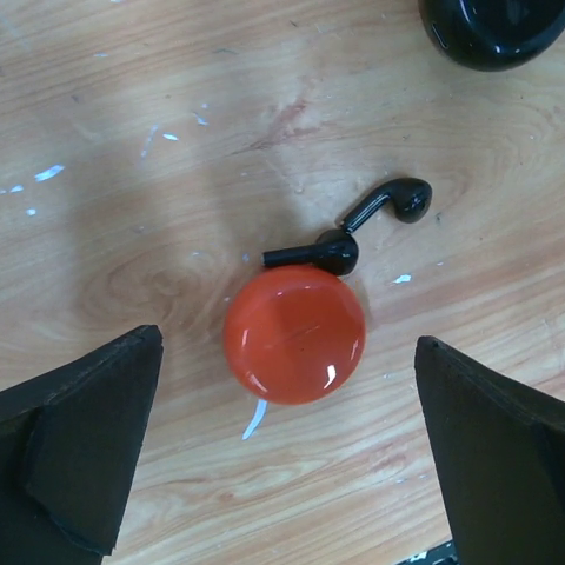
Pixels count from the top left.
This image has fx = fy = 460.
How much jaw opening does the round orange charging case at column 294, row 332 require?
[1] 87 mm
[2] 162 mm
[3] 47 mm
[3]
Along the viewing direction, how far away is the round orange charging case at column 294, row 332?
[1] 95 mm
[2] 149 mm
[2]
